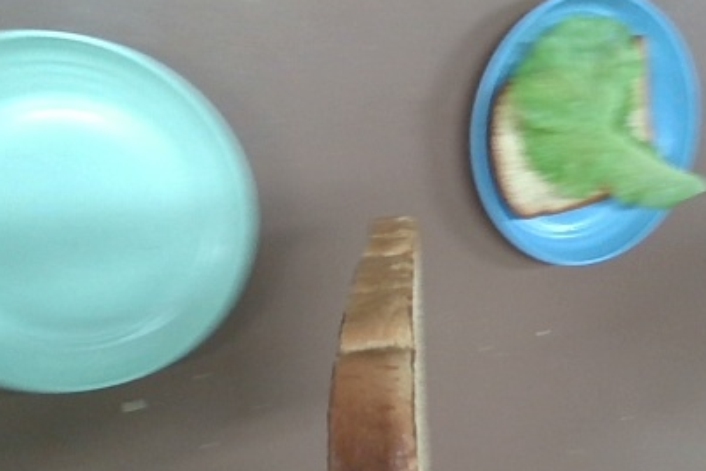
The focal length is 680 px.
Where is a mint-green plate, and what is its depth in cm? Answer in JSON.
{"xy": [55, 195], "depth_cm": 38.3}
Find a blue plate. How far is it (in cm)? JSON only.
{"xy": [601, 231], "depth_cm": 54.4}
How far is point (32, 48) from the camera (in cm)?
34.8
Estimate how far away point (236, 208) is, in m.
0.416
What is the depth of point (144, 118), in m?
0.388
